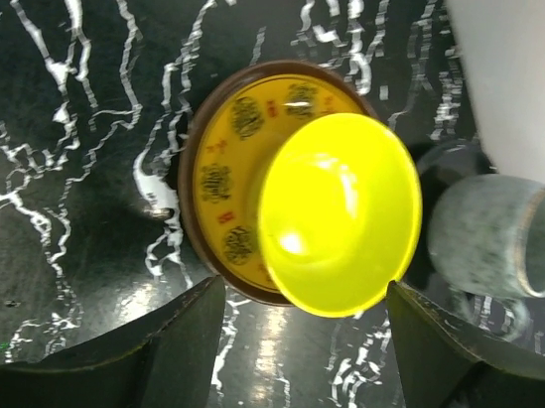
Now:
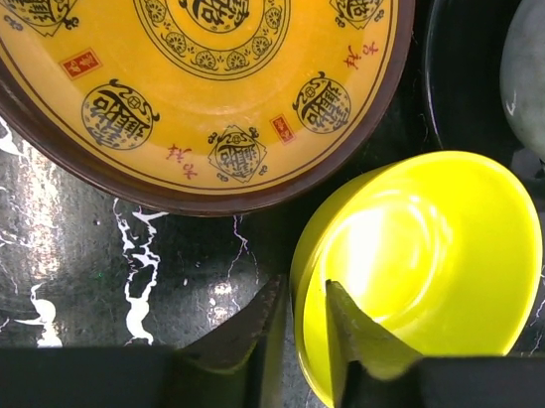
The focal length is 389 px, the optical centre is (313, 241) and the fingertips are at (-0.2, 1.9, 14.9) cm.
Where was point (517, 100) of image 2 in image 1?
[436, 252]
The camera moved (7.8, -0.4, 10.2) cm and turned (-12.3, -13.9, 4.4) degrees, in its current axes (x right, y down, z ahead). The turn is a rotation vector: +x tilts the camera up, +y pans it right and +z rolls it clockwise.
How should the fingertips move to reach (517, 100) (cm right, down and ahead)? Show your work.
Same point in image 1: (436, 252)
Lens distortion: small
Without the rotation = (436, 252) rotated by (12.3, 13.9, -4.4) degrees = (552, 149)
Parallax in y = 149 - 100 = 49 px
Pixels from centre = 149 - 241 = -92 px
Depth = (focal length * move down - pixels from centre * move ahead) / parallax = (389 * (-0.4) - (-92) * 10.2) / 49 = (-155.6 - (-938.4)) / 49 = 782.8 / 49 = 16.0 cm
Right of the camera = (x - centre x) * depth / focal length = (517 - 313) * 16.0 / 389 = 8.4 cm
Down from the camera = (y - centre y) * depth / focal length = (100 - 241) * 16.0 / 389 = -5.8 cm
From the fingertips = (right, down, depth) - fingertips = (8.4, -5.8, 16.0) - (-0.2, 1.9, 14.9) = (8.6, -7.7, 1.1) cm
Would closing now pinch that exact spot? no
